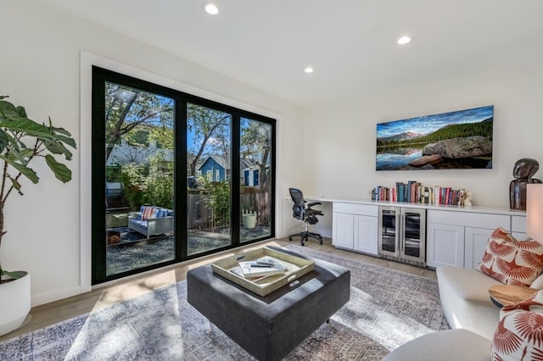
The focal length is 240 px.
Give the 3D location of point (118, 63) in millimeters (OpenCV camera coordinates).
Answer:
(-1701, -1296, 2635)

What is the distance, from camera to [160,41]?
112 inches

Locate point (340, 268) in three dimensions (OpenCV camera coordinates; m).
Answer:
(0.58, 0.74, 1.99)

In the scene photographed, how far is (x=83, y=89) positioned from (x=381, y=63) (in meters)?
3.58

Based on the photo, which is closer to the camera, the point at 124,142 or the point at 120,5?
the point at 120,5

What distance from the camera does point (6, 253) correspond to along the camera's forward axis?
6.81ft

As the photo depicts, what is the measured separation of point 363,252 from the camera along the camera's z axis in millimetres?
3859

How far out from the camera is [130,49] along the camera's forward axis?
275 cm

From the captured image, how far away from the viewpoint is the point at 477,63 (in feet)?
10.3

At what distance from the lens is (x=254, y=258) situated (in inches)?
86.7

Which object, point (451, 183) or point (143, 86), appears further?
point (451, 183)

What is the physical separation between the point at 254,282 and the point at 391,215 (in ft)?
8.85

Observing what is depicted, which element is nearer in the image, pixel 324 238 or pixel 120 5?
pixel 120 5

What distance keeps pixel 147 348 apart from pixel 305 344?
3.67 ft

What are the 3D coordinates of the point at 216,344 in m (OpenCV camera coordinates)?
(-0.40, 1.19, 1.71)

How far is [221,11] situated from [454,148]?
3.58 meters

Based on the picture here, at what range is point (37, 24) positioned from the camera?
2.20 meters

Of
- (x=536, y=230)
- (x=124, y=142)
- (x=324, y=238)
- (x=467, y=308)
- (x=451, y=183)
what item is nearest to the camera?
(x=536, y=230)

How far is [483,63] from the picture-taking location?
3145 millimetres

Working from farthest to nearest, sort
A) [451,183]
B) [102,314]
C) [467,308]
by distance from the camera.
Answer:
[451,183] → [102,314] → [467,308]

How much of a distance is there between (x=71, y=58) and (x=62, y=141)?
3.35ft

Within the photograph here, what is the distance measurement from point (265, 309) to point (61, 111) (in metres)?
2.65

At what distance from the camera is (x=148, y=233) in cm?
305
